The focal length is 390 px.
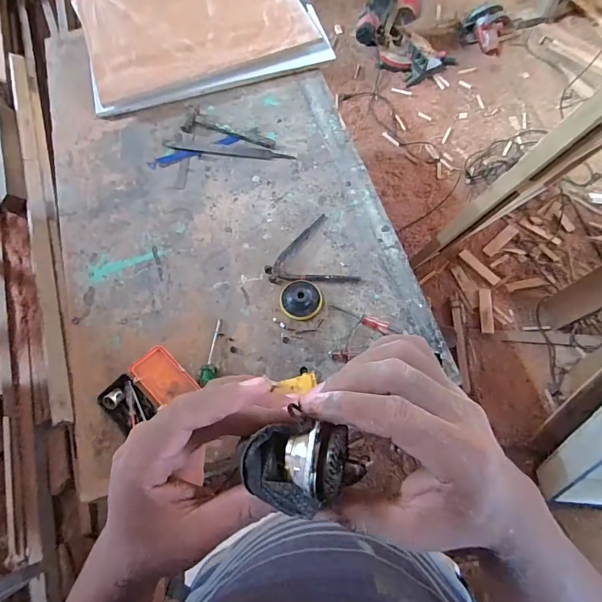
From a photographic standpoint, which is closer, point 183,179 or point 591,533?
point 183,179

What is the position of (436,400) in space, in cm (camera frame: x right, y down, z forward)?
(7.6, 5.5, 21.5)

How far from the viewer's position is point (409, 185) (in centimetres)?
200.2

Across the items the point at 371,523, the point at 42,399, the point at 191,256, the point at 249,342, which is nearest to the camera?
the point at 371,523

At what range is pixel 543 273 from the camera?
1.747m

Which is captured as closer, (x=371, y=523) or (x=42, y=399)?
(x=371, y=523)

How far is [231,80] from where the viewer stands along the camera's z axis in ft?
3.801

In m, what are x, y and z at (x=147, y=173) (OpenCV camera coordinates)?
(-0.414, -0.343, 1.043)

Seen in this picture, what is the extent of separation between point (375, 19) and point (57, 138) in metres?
1.969

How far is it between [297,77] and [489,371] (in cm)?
128.0

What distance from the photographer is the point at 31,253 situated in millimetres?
1647

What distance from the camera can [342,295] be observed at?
89.0cm

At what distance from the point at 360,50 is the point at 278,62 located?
1.630 m

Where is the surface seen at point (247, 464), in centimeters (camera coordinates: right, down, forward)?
(-2.8, 8.6, 20.3)

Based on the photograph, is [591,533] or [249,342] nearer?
[249,342]

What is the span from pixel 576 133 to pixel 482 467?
86.0cm

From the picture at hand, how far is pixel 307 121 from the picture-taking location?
3.651 ft

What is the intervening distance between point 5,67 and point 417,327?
2.646m

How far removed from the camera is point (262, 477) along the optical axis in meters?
0.202

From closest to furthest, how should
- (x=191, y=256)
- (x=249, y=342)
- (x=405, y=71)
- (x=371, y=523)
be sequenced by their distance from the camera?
1. (x=371, y=523)
2. (x=249, y=342)
3. (x=191, y=256)
4. (x=405, y=71)

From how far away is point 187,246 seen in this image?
3.133 ft

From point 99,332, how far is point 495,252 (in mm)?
1662

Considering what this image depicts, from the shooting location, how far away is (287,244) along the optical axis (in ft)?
3.089
